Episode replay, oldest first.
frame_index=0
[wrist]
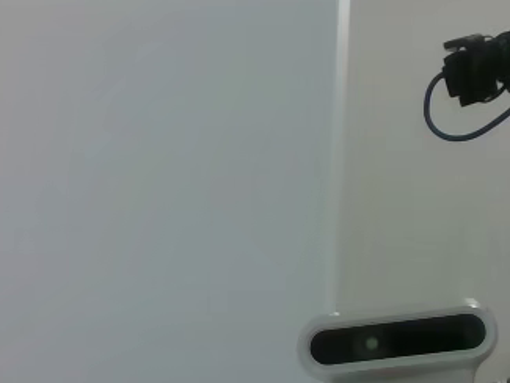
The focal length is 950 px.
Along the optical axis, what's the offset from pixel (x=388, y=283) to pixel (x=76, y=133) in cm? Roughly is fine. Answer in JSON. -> {"result_cm": -101}
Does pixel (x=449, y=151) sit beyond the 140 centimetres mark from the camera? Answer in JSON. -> {"result": true}
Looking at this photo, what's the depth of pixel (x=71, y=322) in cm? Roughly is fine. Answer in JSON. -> {"result_cm": 90}
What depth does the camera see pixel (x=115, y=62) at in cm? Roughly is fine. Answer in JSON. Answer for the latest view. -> {"result_cm": 96}
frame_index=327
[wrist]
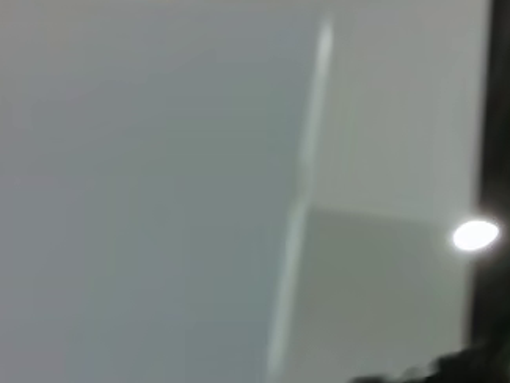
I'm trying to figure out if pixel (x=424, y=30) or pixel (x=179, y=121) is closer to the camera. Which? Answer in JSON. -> {"result": "pixel (x=179, y=121)"}
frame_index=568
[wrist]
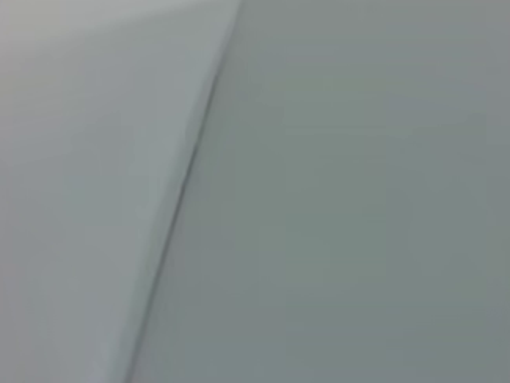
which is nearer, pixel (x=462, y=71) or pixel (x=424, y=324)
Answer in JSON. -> {"result": "pixel (x=424, y=324)"}
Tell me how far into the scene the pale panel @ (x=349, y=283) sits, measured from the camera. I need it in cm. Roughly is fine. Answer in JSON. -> {"result_cm": 101}
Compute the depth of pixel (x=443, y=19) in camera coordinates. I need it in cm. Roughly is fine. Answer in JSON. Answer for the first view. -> {"result_cm": 208}
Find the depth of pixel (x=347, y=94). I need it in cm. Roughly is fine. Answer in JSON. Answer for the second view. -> {"result_cm": 245}
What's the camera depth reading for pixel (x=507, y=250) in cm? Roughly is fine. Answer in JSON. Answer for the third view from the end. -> {"result_cm": 194}
